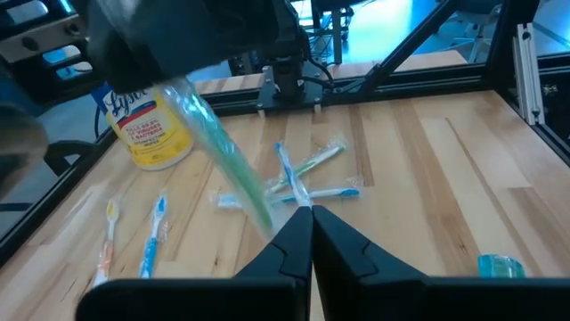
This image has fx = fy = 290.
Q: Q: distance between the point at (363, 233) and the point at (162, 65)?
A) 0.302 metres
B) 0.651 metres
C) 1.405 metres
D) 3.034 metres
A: A
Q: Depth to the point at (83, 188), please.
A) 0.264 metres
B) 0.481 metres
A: B
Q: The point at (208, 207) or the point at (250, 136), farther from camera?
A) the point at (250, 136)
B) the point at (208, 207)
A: A
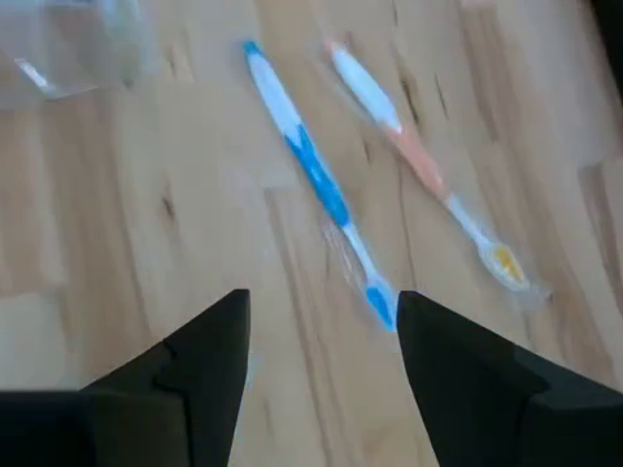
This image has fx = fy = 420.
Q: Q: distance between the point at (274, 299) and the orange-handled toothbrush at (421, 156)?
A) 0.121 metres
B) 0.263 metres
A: A
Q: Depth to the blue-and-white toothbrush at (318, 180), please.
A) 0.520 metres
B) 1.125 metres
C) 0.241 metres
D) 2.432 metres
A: C
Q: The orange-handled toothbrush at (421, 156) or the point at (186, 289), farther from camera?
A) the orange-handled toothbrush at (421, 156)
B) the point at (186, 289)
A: A
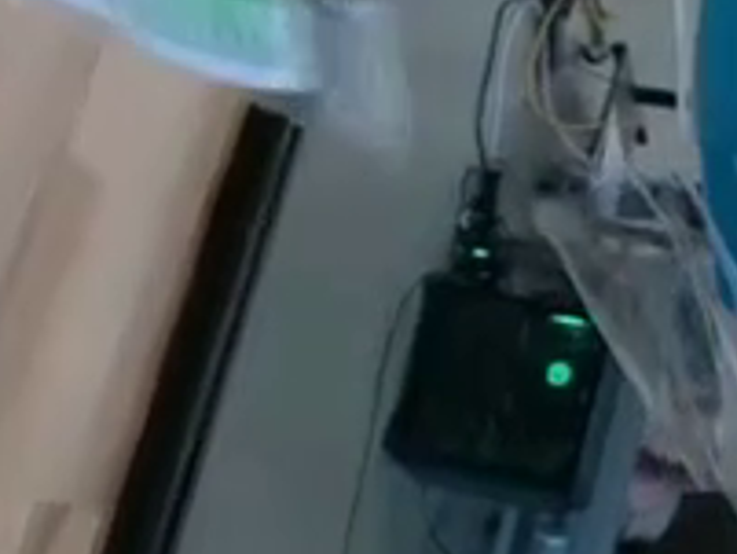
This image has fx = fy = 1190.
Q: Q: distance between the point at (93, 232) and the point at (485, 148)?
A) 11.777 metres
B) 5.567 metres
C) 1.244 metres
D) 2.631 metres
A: D
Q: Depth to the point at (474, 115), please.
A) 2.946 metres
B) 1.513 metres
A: A
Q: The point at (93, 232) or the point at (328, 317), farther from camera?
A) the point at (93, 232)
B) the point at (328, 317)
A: B
